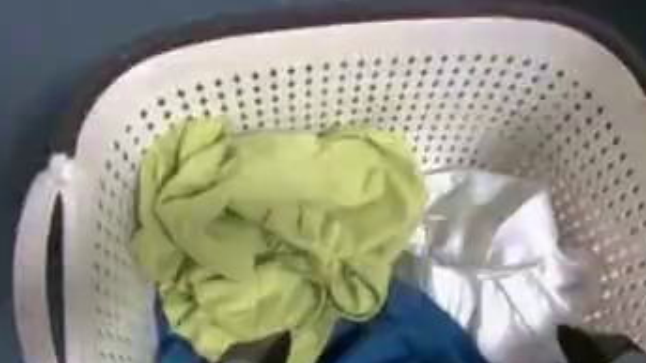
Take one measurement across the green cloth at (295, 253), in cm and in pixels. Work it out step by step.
True size ≈ 19.6 cm
Edges: (133, 243), (394, 260)
Size in pixels = √((394 - 133)² + (260 - 243)²) = 262 px
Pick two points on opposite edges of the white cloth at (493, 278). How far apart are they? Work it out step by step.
True size ≈ 13.4 cm
Edges: (474, 336), (525, 181)
Size in pixels = √((525 - 474)² + (336 - 181)²) = 163 px
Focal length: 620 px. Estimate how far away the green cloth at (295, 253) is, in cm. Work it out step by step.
Distance = focal length · true size / size in pixels = 620 · 19.6 / 262 = 46.4 cm
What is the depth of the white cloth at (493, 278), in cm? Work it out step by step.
Distance = focal length · true size / size in pixels = 620 · 13.4 / 163 = 51.0 cm
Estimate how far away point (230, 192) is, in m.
0.439
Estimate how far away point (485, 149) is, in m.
0.562
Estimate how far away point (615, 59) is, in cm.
43.1
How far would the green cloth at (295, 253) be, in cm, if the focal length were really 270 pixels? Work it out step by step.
Distance = focal length · true size / size in pixels = 270 · 19.6 / 262 = 20.2 cm
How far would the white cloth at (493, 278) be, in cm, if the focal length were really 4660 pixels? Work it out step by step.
Distance = focal length · true size / size in pixels = 4660 · 13.4 / 163 = 383.1 cm
